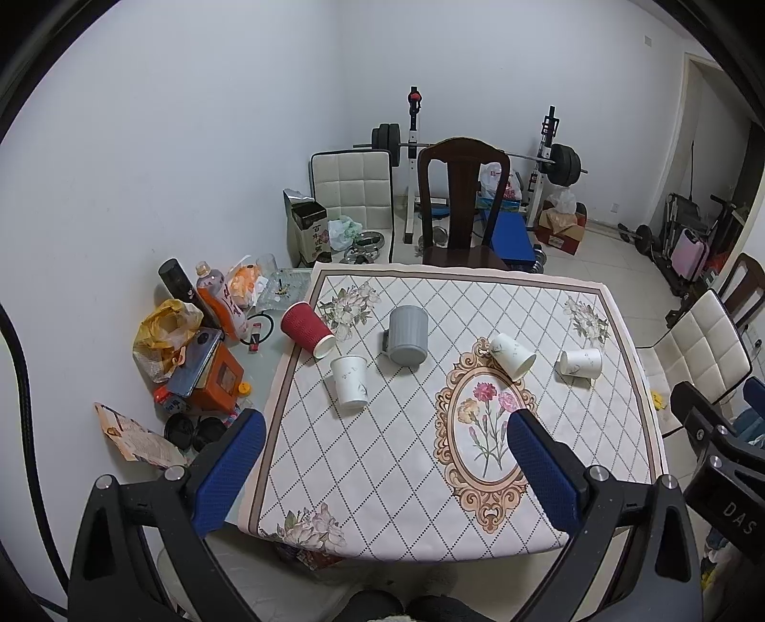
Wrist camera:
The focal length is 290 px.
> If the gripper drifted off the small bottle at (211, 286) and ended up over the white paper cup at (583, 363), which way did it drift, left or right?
Right
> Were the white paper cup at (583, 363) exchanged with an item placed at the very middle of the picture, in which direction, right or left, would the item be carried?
Right
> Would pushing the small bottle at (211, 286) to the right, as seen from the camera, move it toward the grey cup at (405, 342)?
Yes
